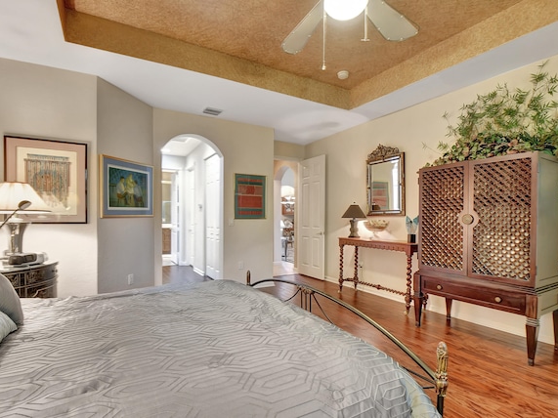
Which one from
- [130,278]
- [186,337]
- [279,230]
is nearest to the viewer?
[186,337]

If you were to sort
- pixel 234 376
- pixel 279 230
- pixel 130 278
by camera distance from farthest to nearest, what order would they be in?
pixel 279 230, pixel 130 278, pixel 234 376

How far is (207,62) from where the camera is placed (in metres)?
3.11

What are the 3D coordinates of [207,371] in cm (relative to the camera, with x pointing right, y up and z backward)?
(-23, -53, -95)

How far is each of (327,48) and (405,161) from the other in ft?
6.03

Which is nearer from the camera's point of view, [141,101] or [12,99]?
[12,99]

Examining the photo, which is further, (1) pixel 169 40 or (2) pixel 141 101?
(2) pixel 141 101

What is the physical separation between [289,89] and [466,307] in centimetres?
325

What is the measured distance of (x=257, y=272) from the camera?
4.79 metres

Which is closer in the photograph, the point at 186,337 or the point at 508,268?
the point at 186,337

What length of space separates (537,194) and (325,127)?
3.13 metres

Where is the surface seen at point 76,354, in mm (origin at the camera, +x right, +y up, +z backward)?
(-737, -530, -1077)

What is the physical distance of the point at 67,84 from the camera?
9.78ft

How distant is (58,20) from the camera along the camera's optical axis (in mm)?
2301

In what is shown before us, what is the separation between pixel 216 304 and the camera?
1708mm

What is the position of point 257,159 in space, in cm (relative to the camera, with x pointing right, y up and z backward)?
(-35, 81, -485)

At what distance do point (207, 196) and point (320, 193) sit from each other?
82.8 inches

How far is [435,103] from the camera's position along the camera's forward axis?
3.64 m

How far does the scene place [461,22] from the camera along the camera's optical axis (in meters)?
2.66

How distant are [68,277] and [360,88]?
13.3 ft

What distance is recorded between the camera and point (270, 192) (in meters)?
4.91

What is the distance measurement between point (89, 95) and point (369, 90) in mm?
3257

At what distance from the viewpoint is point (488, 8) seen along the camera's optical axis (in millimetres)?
2475
